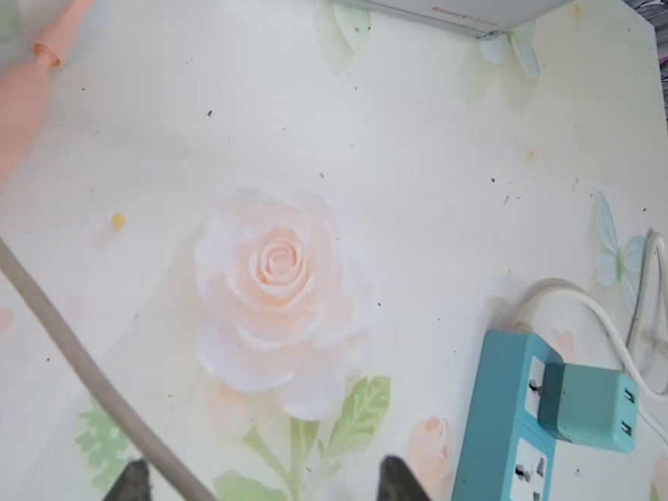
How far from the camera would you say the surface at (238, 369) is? About 25.1 cm.
